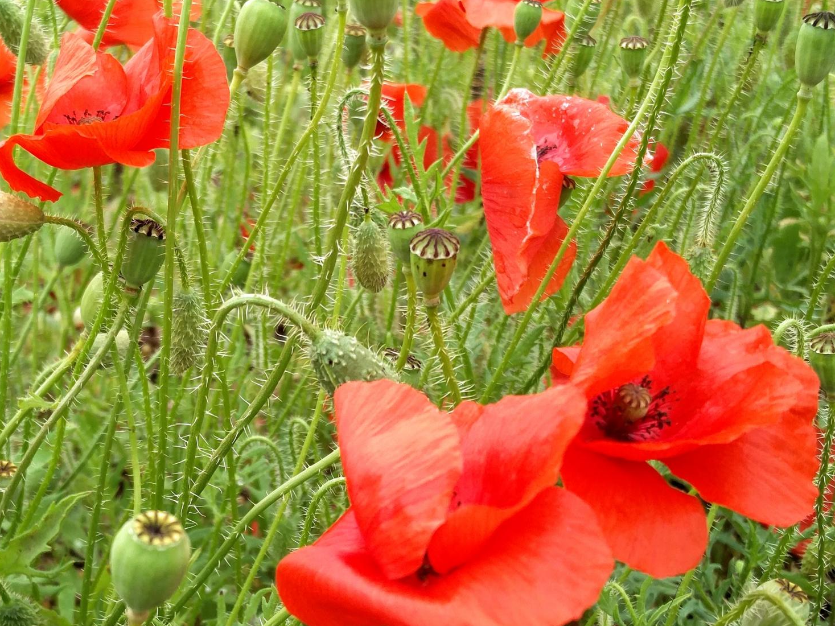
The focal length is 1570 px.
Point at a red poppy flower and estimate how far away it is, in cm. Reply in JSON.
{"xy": [451, 524], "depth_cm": 28.6}
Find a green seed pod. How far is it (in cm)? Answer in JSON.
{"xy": [148, 560], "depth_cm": 28.8}
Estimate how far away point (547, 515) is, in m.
0.285
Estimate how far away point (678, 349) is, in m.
0.339
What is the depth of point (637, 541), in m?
0.303
